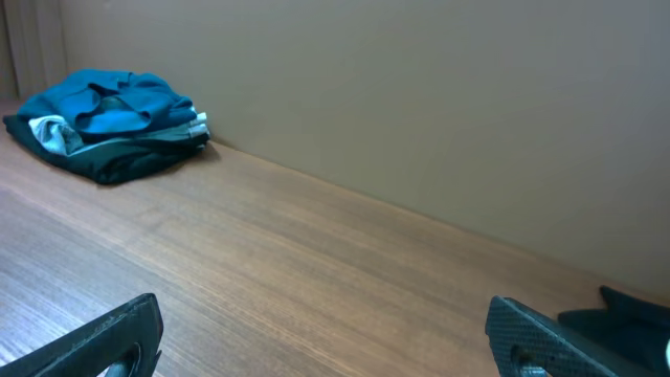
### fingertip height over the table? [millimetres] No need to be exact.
197 mm.

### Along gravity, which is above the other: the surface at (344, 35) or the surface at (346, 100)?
The surface at (344, 35).

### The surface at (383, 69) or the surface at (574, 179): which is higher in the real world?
The surface at (383, 69).

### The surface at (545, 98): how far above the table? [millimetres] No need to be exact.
245 mm.

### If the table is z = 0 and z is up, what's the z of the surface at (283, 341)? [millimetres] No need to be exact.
0 mm.

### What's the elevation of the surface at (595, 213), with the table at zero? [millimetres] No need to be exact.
100 mm.

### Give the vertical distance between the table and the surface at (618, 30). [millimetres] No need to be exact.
345 mm.

